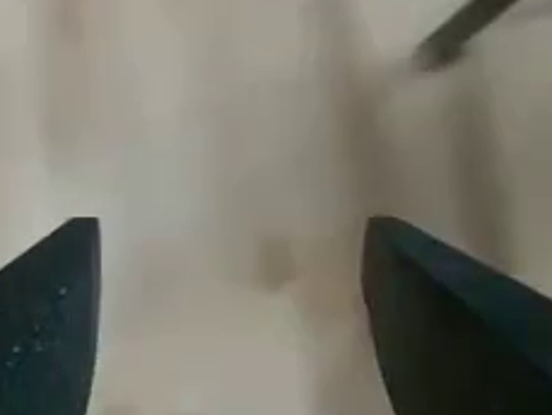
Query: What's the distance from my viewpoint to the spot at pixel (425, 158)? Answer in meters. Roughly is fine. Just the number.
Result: 0.33
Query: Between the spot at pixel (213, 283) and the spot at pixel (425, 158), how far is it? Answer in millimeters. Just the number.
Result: 100
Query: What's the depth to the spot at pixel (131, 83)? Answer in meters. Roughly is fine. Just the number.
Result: 0.32
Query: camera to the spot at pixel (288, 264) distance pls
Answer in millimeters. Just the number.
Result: 323
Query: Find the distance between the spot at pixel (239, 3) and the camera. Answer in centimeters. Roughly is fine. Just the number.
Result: 32
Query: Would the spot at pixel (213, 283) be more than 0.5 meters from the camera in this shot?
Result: nope
